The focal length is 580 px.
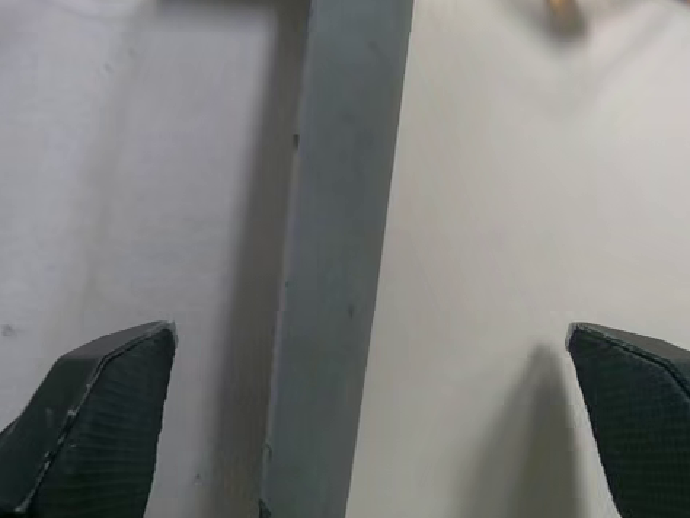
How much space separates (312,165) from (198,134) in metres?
0.063

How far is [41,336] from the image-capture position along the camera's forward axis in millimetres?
116

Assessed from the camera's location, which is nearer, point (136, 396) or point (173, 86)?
point (136, 396)

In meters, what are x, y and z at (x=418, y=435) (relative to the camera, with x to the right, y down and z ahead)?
(0.014, 0.035, 0.111)

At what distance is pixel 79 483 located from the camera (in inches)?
2.47

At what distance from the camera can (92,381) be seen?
0.221 ft

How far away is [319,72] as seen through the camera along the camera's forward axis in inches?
3.12

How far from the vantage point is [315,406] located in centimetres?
7.8

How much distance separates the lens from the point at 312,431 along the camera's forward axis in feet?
0.256

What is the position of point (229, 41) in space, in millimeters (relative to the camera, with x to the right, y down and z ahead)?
(-27, -51, 136)

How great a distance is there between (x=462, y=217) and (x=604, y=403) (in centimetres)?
4.8

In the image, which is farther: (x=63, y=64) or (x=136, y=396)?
(x=63, y=64)

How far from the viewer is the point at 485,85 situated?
0.134m

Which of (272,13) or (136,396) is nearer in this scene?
(136,396)

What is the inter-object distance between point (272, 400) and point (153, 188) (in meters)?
0.070

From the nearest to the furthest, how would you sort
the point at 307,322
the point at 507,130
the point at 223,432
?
the point at 307,322 < the point at 223,432 < the point at 507,130

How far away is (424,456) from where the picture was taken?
4.31 inches

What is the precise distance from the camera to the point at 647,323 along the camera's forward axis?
0.113 m

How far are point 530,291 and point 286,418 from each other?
0.063 meters

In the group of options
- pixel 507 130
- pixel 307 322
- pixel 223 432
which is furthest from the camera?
pixel 507 130

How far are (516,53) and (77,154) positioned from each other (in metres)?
0.105

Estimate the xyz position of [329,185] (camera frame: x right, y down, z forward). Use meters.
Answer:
(-0.002, -0.010, 0.079)

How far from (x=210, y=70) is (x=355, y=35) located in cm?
6.5
